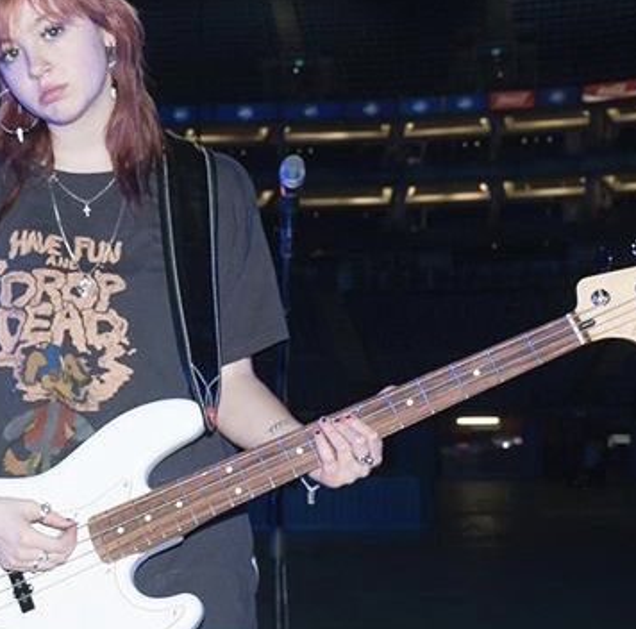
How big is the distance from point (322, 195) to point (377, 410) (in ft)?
115

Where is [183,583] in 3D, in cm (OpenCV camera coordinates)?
(-25, 49, 207)

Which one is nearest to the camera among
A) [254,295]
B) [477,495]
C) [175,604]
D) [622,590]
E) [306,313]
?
[175,604]

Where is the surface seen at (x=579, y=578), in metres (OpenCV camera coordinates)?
(2.82, 2.86, 12.58)

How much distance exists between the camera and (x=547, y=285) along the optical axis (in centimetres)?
3260

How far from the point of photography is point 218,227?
7.51 feet

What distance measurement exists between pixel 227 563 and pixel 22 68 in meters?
0.99

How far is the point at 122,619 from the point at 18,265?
689 mm

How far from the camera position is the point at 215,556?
209 centimetres

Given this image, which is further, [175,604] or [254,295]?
[254,295]

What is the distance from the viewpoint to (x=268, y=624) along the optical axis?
9.76m

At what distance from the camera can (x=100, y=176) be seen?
224cm

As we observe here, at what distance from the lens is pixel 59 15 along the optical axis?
6.85 feet

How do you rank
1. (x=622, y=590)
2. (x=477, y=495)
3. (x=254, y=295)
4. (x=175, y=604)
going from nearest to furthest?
(x=175, y=604), (x=254, y=295), (x=622, y=590), (x=477, y=495)

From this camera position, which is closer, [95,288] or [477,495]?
[95,288]

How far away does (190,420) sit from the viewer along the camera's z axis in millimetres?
2058

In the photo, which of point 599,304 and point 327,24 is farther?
point 327,24

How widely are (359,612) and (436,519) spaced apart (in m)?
9.59

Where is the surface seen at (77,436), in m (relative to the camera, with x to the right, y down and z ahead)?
(-0.45, 0.23, 2.11)

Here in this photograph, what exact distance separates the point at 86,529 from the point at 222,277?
572 mm

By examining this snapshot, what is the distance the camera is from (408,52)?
36.4m

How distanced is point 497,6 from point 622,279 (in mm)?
34744

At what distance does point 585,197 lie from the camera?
36.7 metres
